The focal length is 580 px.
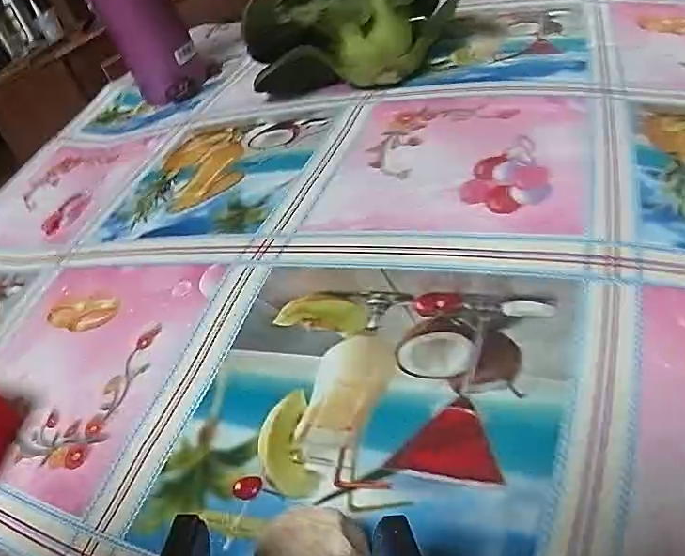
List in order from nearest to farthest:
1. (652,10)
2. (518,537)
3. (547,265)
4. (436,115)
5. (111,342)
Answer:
1. (518,537)
2. (547,265)
3. (111,342)
4. (436,115)
5. (652,10)

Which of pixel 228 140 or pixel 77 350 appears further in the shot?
pixel 228 140

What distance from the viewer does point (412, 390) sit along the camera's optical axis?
17.6cm

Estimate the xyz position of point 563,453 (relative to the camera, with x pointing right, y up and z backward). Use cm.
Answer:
(6.2, -4.6, -14.6)

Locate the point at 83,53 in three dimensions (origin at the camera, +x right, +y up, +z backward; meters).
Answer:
(-0.636, 0.602, -1.297)

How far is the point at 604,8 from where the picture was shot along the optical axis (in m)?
0.362

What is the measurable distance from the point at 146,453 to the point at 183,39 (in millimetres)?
390

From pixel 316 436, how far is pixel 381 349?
3.7 cm

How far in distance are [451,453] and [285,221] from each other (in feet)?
0.483

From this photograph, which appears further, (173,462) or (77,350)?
(77,350)

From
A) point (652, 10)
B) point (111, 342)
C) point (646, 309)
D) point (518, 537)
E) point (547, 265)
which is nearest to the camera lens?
point (518, 537)

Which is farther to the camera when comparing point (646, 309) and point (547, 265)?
point (547, 265)

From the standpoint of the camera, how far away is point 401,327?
19.7 centimetres

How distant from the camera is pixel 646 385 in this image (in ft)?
0.502

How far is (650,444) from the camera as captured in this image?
0.139 m

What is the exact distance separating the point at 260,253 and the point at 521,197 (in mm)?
114

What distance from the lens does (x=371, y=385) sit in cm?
18.2

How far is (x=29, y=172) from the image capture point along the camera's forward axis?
17.12 inches

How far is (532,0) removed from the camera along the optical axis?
39.9 centimetres

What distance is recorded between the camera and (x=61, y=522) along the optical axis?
6.79 inches

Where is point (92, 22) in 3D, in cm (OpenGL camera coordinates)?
(-64.1, 71.8, -134.9)

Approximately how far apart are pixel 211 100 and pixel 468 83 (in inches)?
8.19

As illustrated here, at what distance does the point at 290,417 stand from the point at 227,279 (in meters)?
0.085
